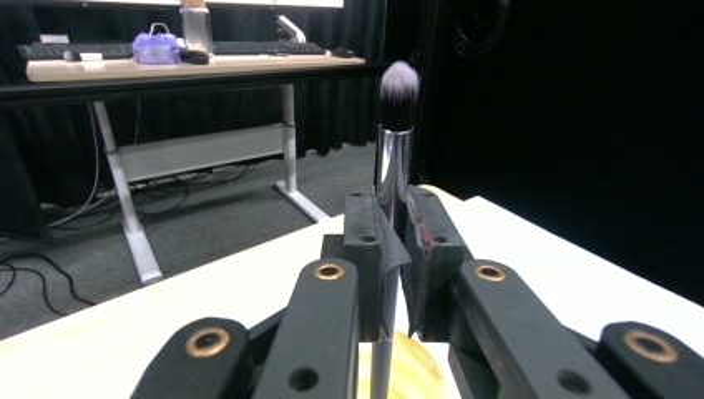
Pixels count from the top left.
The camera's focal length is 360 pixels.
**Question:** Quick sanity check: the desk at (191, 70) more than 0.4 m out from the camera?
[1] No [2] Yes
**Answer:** [2]

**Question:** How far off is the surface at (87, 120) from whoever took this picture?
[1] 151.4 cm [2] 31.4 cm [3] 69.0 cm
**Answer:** [1]

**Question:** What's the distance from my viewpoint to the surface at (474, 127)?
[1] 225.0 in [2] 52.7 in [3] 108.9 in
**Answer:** [2]

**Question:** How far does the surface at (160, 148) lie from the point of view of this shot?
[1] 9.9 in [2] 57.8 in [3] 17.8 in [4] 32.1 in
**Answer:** [2]

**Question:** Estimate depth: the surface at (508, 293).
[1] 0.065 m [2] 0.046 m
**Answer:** [1]

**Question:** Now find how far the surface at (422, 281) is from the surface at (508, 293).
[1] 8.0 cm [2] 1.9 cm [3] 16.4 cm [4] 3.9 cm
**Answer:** [2]

